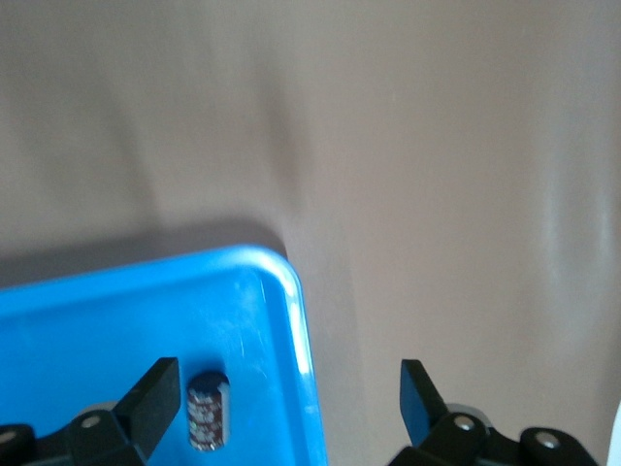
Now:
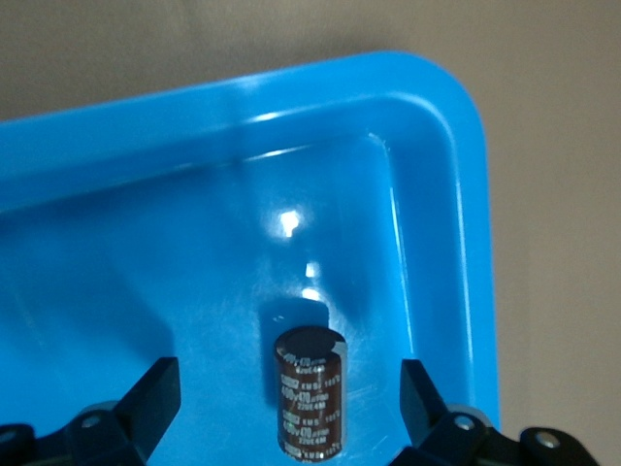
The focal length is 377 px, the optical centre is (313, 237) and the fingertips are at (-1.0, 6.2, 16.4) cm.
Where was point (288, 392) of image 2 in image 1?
[192, 412]
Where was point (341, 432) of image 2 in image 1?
[222, 435]
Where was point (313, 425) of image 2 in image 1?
[205, 431]
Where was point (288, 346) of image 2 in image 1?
[194, 384]
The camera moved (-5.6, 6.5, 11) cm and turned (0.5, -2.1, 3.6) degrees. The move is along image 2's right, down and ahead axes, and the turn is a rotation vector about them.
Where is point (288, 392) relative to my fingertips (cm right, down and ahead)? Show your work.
In image 1: (192, 412)
Lens distortion: small
With the camera's turn undone = (192, 412) rotated by (-0.5, 2.1, -3.6) degrees = (218, 421)
Disparity in x = 218 - 288 = -70 px
Pixels from centre = 218 - 313 = -95 px
Depth = (focal length × move right - pixels from centre × move ahead) / disparity = (377 × (-5.6) - (-95) × 11) / (-70) = (-2111.2 - (-1045)) / (-70) = -1066.2 / (-70) = 15.2 cm
Right of the camera = (x - centre x) × depth / focal length = (288 - 313) × 15.2 / 377 = -1.0 cm
Down from the camera = (y - centre y) × depth / focal length = (392 - 237) × 15.2 / 377 = 6.2 cm
Offset = (right, down, depth) - fingertips = (-1.0, 6.2, 15.2) - (-1.0, 6.2, 16.4) = (0.0, 0.0, -1.2) cm
If I closed now, would that point be between the fingertips? yes
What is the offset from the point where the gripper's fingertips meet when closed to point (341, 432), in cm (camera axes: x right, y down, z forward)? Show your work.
In image 1: (222, 435)
Lens distortion: small
With the camera's turn undone = (222, 435) rotated by (-0.5, 2.1, -3.6) degrees = (249, 443)
Disparity in x = 249 - 341 = -92 px
Pixels from centre = 249 - 313 = -64 px
Depth = (focal length × move right - pixels from centre × move ahead) / disparity = (377 × (-5.6) - (-64) × 11) / (-92) = (-2111.2 - (-704)) / (-92) = -1407.2 / (-92) = 15.3 cm
Right of the camera = (x - centre x) × depth / focal length = (341 - 313) × 15.3 / 377 = 1.1 cm
Down from the camera = (y - centre y) × depth / focal length = (432 - 237) × 15.3 / 377 = 7.9 cm
Offset = (right, down, depth) - fingertips = (1.1, 7.9, 15.3) - (-1.0, 6.2, 16.4) = (2.1, 1.7, -1.1) cm
If I closed now, would that point be between the fingertips? maybe
